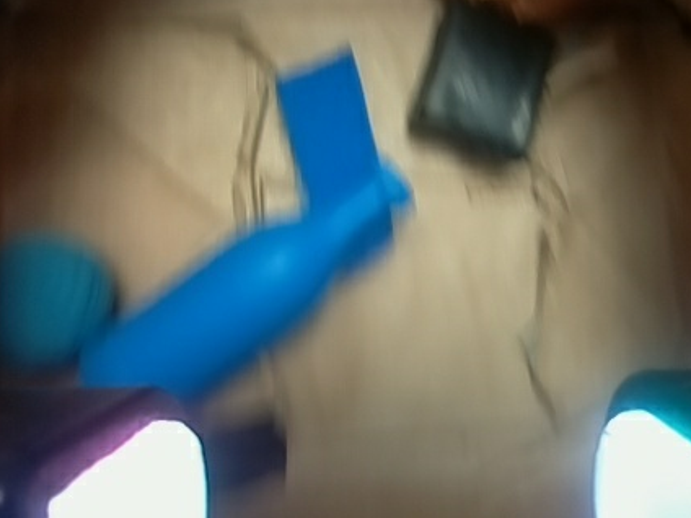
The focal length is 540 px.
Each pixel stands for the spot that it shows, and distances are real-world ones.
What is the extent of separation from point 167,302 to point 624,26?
0.614ft

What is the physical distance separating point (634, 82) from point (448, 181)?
0.083 meters

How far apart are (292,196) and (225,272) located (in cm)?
4.6

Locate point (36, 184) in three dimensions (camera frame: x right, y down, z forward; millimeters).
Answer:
(-109, -26, 190)

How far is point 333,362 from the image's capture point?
0.629 ft

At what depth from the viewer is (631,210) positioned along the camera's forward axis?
195mm

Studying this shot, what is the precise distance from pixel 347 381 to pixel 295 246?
0.197 feet

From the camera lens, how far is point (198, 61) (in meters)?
0.194

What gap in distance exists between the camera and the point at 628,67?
0.632ft

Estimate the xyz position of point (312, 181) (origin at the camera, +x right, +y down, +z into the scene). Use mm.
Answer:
(-11, -24, 170)

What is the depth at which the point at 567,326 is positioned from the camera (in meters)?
0.196

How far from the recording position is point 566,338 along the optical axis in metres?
0.195

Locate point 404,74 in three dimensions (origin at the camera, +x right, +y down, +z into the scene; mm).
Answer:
(22, -69, 197)

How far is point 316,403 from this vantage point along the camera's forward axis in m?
0.191

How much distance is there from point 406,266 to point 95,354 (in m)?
0.104

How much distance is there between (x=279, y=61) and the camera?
0.639ft

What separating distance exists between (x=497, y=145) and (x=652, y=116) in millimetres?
69

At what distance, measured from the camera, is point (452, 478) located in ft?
0.628
